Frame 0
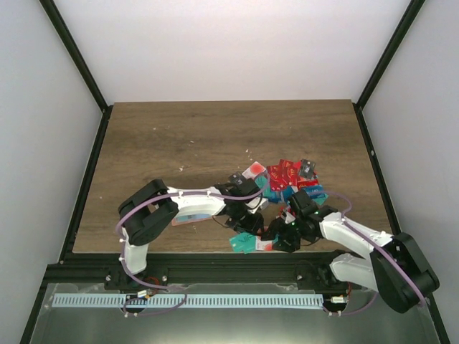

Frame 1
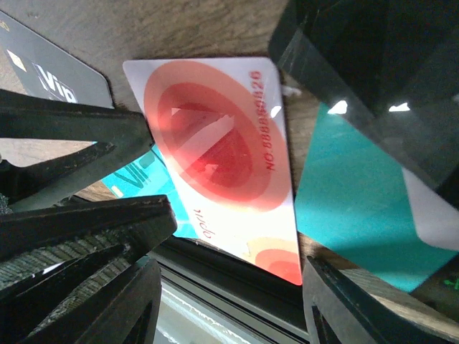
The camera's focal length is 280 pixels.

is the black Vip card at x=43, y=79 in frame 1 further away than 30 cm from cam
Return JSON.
{"answer": false}

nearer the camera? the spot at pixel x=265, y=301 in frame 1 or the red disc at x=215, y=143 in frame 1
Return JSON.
{"answer": "red disc at x=215, y=143 in frame 1"}

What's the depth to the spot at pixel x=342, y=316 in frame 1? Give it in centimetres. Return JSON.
{"answer_cm": 6.6}

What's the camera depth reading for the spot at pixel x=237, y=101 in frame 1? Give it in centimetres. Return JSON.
{"answer_cm": 6.9}

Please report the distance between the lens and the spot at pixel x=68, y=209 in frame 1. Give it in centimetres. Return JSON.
{"answer_cm": 6.8}

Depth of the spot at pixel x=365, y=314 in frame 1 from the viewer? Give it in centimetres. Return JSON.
{"answer_cm": 5.9}

